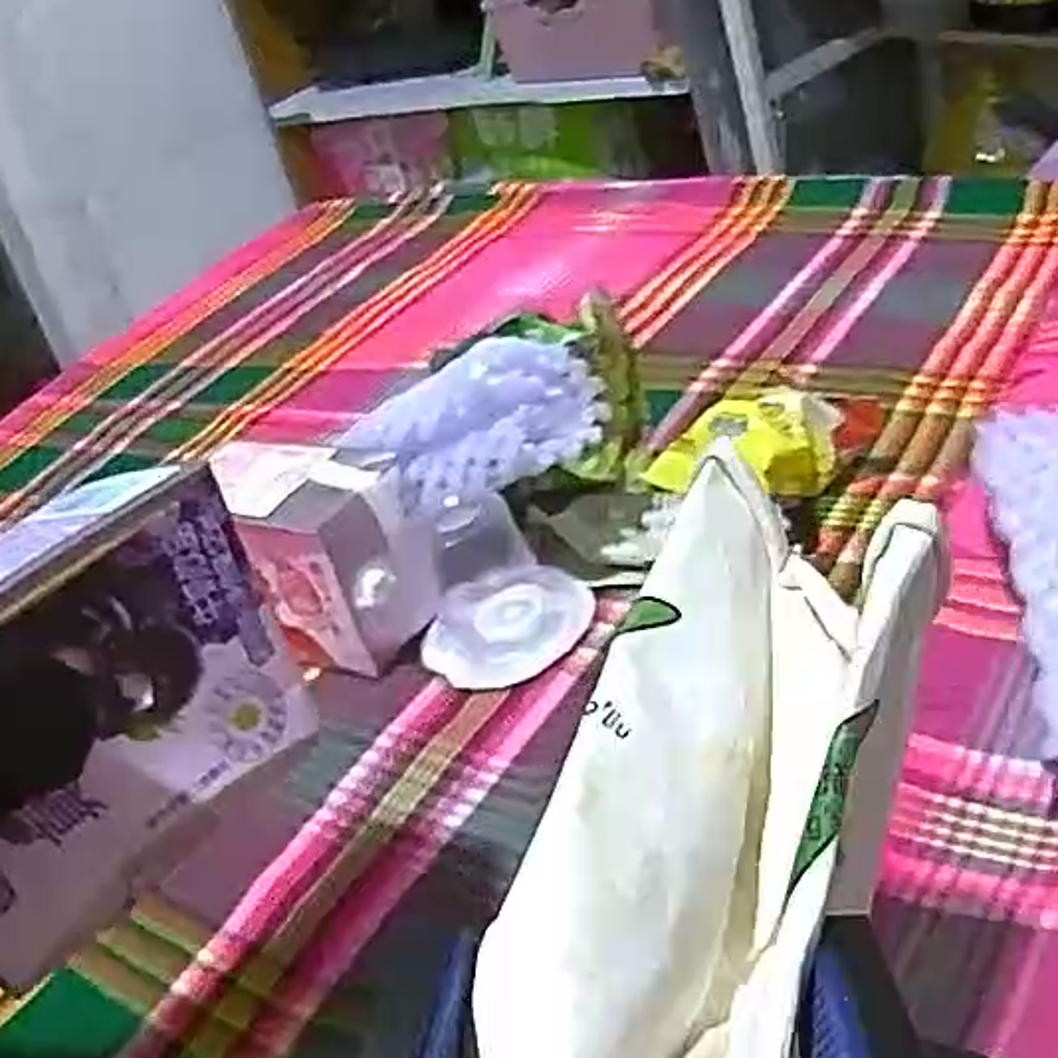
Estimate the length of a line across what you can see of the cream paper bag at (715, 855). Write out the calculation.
True size ≈ 3.4 cm
Endpoints: (545, 807), (865, 899)
Apparent size = √((865 − 545)² + (899 − 807)²) = 333 px
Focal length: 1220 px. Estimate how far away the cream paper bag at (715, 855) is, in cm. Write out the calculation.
Distance from the camera = focal length × true size / apparent size = 1220 × 3.4 / 333 = 12.5 cm
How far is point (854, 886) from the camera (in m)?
0.12
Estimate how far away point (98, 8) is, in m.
1.26
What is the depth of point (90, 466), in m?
0.50
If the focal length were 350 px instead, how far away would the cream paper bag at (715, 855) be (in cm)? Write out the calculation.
Distance from the camera = focal length × true size / apparent size = 350 × 3.4 / 333 = 3.6 cm
